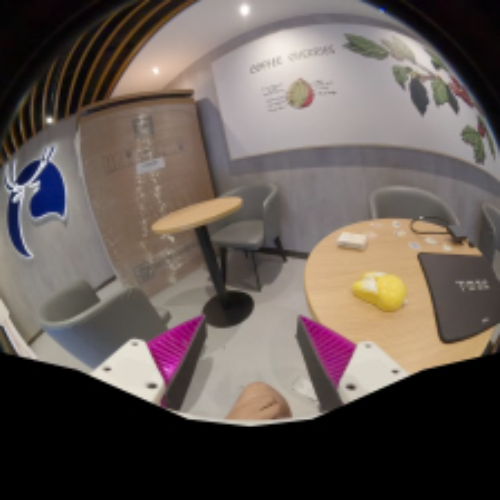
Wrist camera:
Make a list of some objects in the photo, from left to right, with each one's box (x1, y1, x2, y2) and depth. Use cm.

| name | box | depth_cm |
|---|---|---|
| gray chair | [210, 183, 286, 290] | 172.1 |
| yellow plush toy | [353, 272, 406, 312] | 22.6 |

